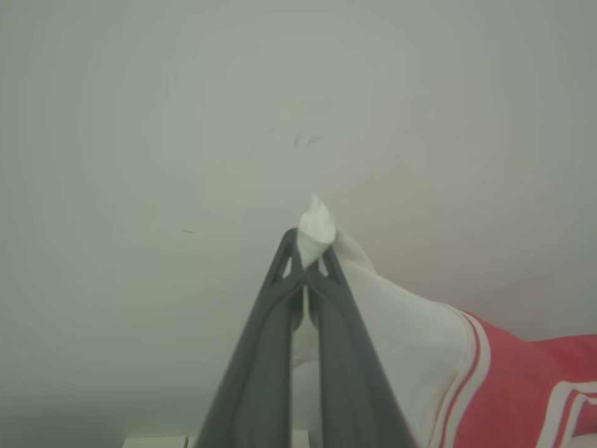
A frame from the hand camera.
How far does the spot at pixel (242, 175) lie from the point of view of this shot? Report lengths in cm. 28.0
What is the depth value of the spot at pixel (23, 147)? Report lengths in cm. 27.0
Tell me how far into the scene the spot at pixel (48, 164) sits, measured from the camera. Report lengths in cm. 27.7
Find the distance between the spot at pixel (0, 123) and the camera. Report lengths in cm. 26.1
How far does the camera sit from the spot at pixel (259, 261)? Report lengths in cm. 32.2
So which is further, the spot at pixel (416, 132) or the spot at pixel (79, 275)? spot at pixel (79, 275)
